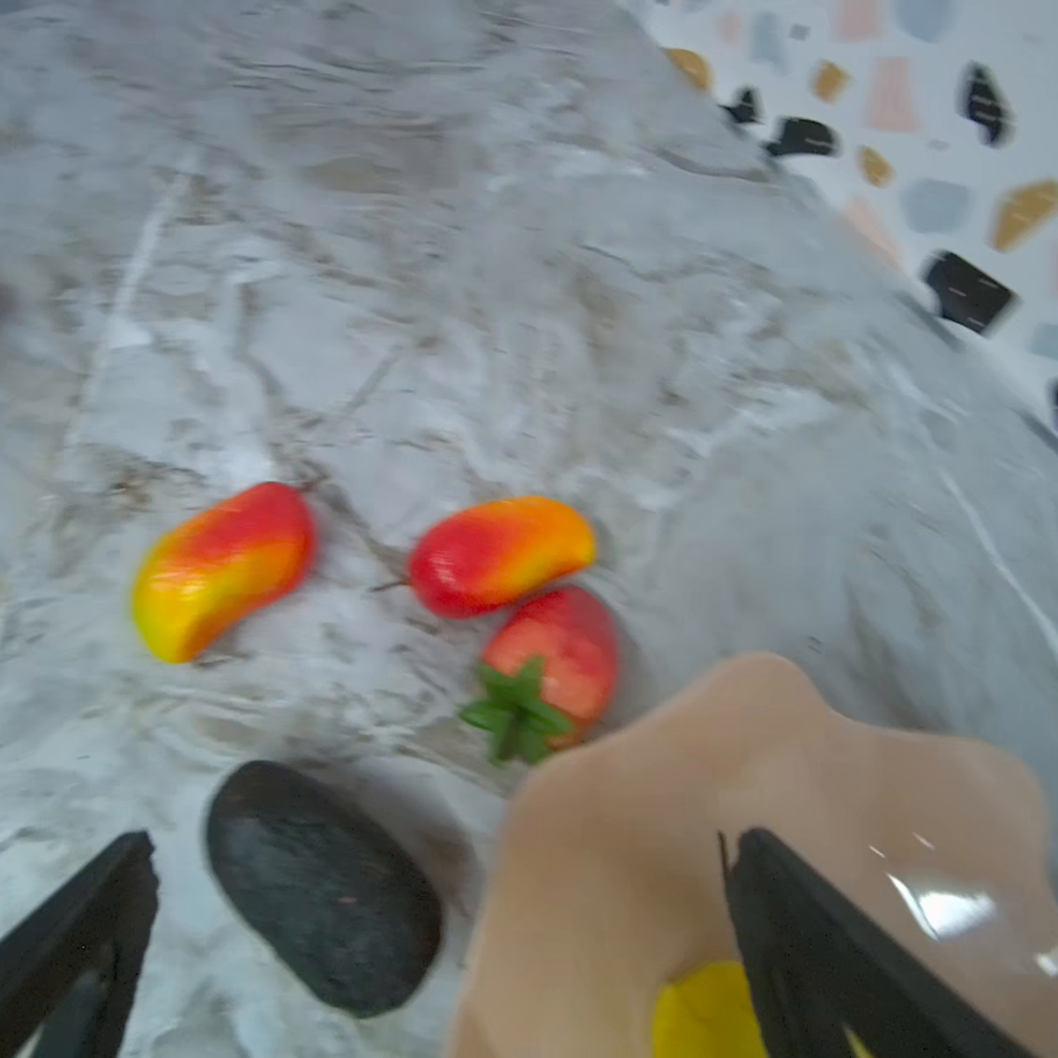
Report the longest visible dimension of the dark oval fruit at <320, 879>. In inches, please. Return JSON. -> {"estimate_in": 3.6}
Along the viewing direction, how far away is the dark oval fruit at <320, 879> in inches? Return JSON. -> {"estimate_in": 7.8}
